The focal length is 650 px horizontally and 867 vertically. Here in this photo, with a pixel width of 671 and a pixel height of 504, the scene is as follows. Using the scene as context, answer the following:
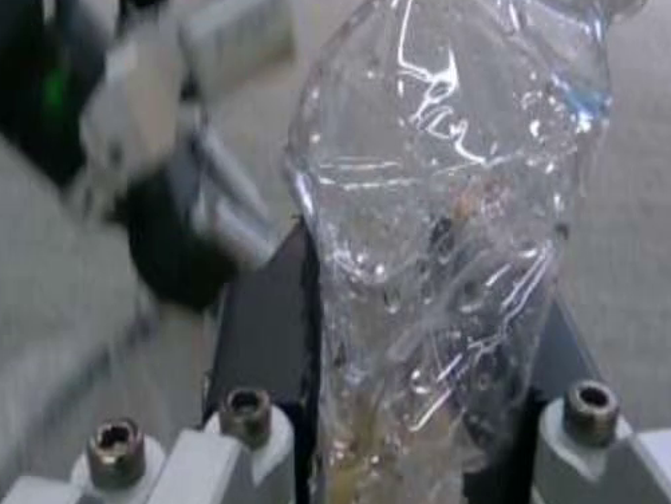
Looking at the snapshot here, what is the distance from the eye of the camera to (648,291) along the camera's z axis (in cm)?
94.5

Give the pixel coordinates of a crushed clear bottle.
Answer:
(442, 177)

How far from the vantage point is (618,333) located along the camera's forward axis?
0.882 metres

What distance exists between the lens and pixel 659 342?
875 millimetres

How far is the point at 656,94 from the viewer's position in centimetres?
142.5

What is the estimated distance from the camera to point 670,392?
81.4 centimetres

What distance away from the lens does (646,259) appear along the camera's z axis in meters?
1.000
